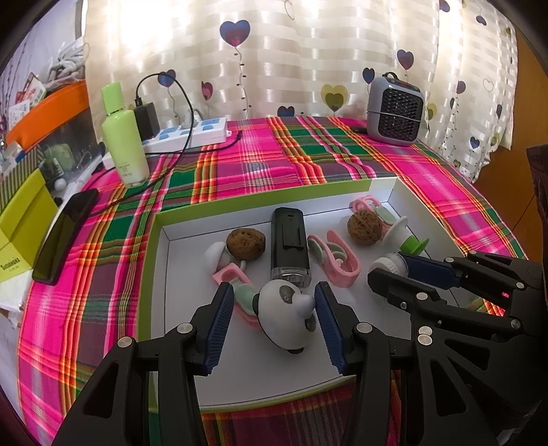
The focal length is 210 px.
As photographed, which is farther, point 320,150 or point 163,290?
point 320,150

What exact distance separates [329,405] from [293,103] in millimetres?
530

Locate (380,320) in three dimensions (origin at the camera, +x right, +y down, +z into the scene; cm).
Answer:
(7.8, 6.4, 13.1)

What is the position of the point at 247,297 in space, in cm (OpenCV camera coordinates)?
(-1.6, 3.9, 12.2)

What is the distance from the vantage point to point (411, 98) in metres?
0.264

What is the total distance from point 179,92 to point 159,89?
0.052 m

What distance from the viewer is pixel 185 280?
154 millimetres

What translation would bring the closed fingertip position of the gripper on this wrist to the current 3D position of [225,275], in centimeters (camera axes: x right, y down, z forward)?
(-3.2, -0.6, 0.7)

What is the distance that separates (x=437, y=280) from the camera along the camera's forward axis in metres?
0.113

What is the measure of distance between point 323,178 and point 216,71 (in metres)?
0.354

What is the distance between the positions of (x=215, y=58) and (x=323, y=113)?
0.978ft

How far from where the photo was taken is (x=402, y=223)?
151 millimetres

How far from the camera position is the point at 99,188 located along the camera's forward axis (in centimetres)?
26.2

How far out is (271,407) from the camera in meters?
0.095

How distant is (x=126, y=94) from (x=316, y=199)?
1.659 feet

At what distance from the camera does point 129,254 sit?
0.174 meters

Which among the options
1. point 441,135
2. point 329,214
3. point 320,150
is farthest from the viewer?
point 441,135

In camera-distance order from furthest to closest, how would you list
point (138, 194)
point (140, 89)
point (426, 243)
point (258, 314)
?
1. point (140, 89)
2. point (138, 194)
3. point (426, 243)
4. point (258, 314)

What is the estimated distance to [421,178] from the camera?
26.4 cm

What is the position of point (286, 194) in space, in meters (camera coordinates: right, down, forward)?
(0.010, -0.033, 0.177)

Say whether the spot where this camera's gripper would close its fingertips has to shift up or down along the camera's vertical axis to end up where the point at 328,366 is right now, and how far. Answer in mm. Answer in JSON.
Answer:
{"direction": "down", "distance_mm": 51}

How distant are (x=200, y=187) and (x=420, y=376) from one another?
0.850ft

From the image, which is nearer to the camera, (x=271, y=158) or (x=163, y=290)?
(x=163, y=290)

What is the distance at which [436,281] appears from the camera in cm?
11.4

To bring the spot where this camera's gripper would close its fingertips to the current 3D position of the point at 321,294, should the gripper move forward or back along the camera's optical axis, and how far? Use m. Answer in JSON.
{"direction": "back", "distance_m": 0.025}

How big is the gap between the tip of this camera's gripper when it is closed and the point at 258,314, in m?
0.023

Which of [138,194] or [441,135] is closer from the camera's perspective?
[138,194]
